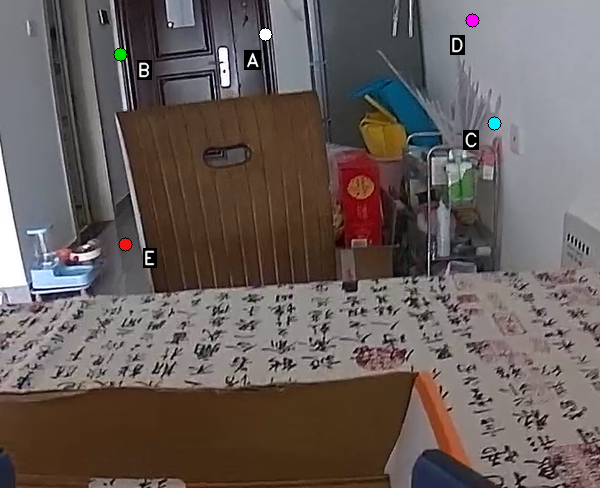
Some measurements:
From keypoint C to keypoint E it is 2.3 metres.
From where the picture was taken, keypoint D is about 2.1 metres away.
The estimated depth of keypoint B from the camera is 4.5 metres.
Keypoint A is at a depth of 4.5 metres.
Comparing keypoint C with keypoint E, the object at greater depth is keypoint E.
